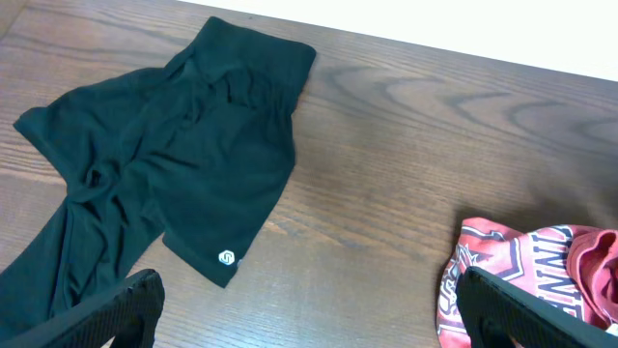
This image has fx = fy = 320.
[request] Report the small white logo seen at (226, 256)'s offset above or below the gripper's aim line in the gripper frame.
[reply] down 18.9 centimetres
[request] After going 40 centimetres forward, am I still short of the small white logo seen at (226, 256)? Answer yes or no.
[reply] no
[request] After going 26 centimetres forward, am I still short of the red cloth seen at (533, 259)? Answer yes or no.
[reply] no
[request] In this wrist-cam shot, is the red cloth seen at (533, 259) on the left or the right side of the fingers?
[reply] right
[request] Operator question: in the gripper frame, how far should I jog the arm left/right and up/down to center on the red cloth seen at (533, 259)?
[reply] right 23.8 centimetres and down 15.6 centimetres
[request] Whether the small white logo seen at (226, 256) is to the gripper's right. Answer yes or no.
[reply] no
